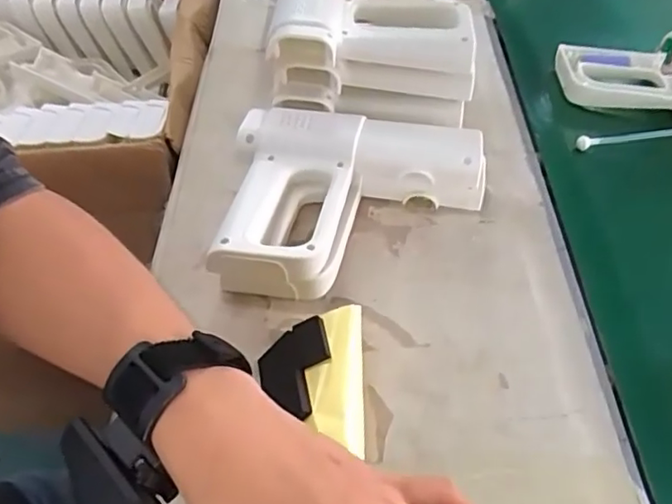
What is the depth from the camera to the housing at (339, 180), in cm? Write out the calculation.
Edge pixels: (229, 207), (481, 207)
Real size across the view ≈ 20.9 cm
Size in pixels = 481 − 229 = 252 px
Focal length ≈ 590 px
Distance = focal length × real size / size in pixels = 590 × 20.9 / 252 = 48.9 cm
